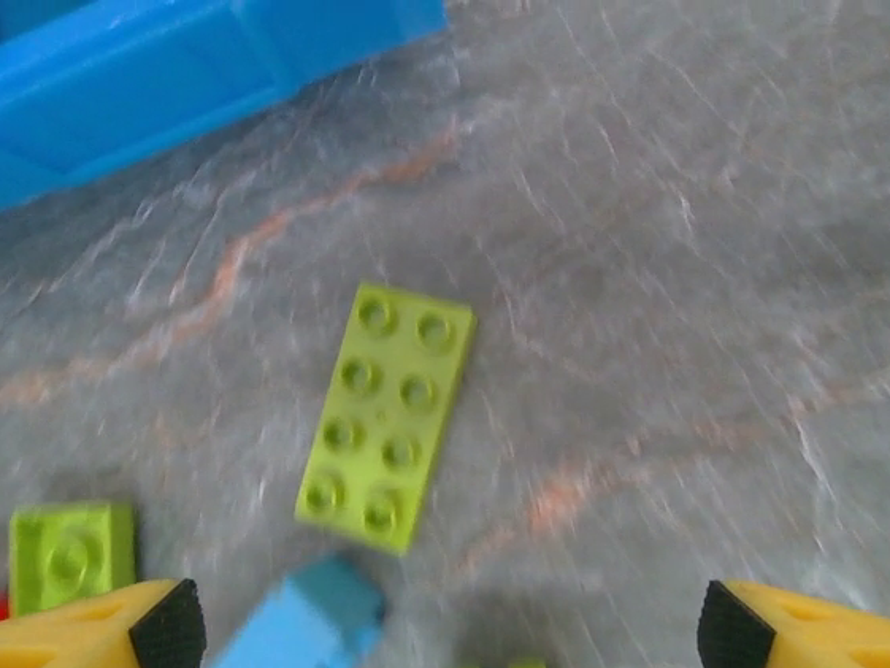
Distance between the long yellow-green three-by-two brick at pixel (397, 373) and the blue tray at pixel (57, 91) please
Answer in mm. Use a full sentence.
The direct distance between the long yellow-green three-by-two brick at pixel (397, 373) and the blue tray at pixel (57, 91) works out to 99 millimetres.
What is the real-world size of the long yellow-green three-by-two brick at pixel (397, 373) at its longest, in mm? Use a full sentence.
From one end to the other, the long yellow-green three-by-two brick at pixel (397, 373) is roughly 63 millimetres.
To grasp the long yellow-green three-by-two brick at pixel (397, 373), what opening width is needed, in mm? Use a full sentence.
To fit around the long yellow-green three-by-two brick at pixel (397, 373), the fingers should spread 31 millimetres.
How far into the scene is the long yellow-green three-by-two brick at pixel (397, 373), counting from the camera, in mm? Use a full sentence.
Relative to the camera, the long yellow-green three-by-two brick at pixel (397, 373) sits at a depth of 159 millimetres.
